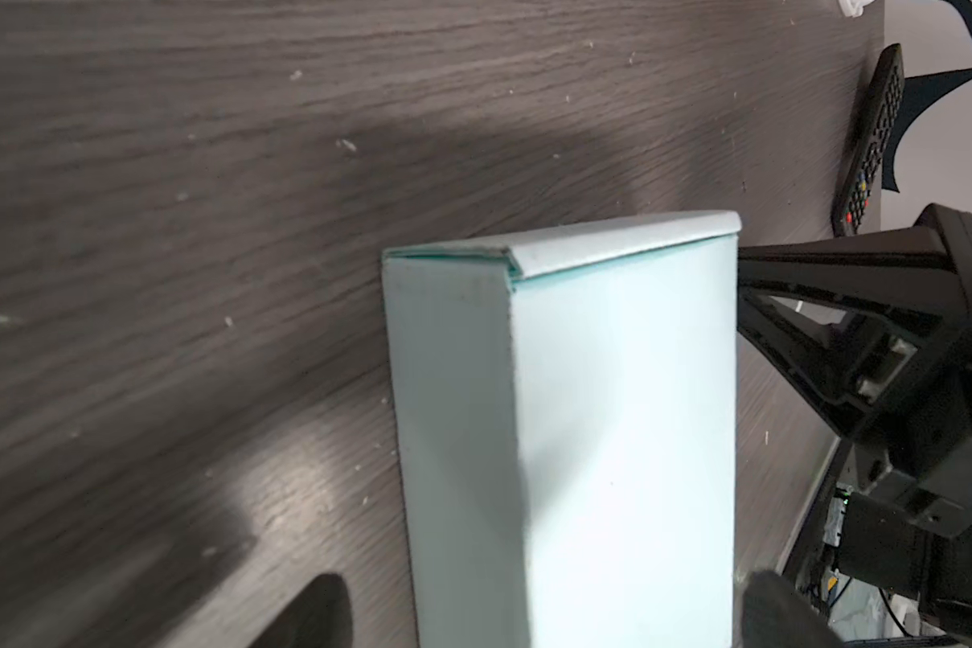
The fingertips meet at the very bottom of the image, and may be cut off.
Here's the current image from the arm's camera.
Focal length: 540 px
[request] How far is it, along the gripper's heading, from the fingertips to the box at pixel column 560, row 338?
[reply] 3.0 centimetres.
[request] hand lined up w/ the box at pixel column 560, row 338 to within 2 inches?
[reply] Yes.
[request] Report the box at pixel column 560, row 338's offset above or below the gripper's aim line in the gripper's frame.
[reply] Up by 3.4 centimetres.
